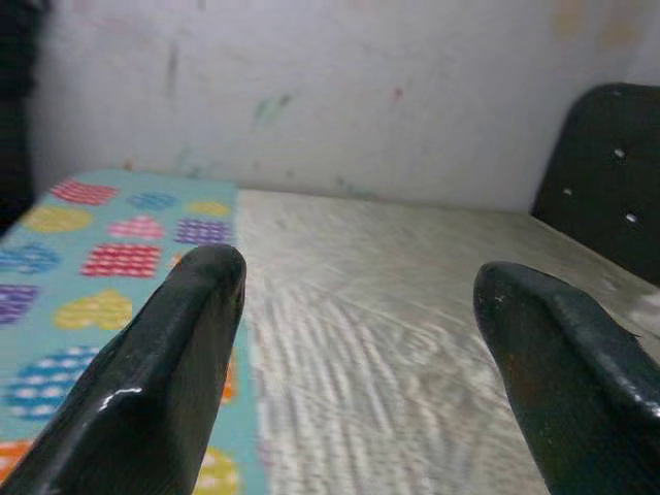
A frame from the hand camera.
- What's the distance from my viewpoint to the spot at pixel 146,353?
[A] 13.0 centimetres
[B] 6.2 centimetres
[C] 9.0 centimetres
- B
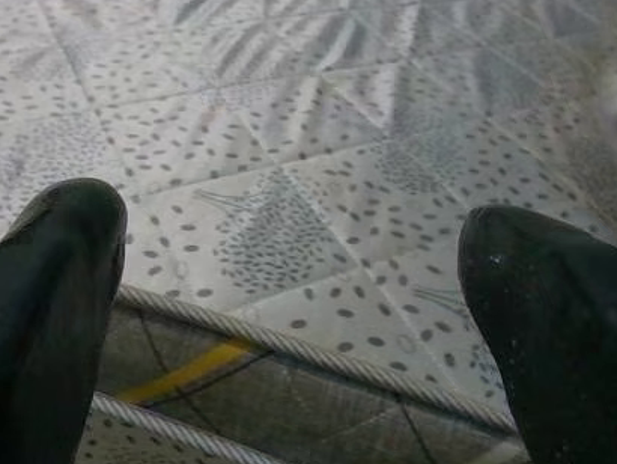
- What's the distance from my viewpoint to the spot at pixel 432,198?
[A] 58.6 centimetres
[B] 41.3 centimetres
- B
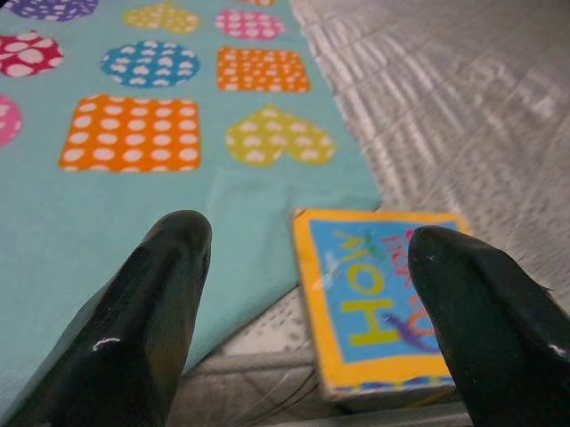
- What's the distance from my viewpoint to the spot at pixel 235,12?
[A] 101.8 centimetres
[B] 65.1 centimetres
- B
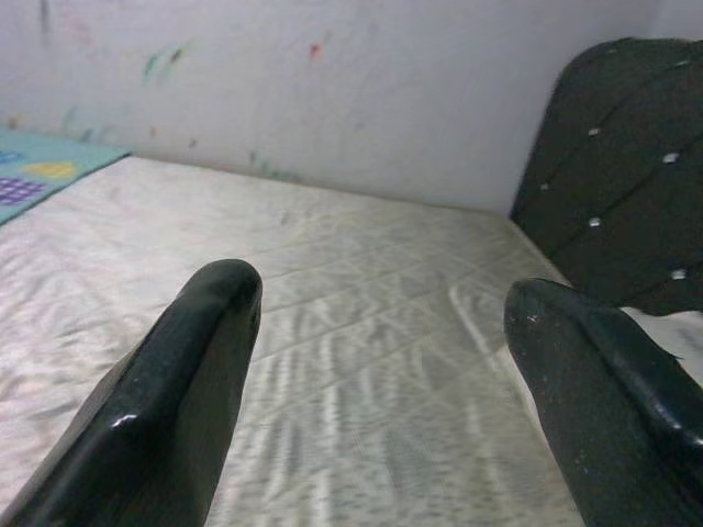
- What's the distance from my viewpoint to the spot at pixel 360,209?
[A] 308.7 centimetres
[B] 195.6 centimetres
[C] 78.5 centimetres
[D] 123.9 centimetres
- D
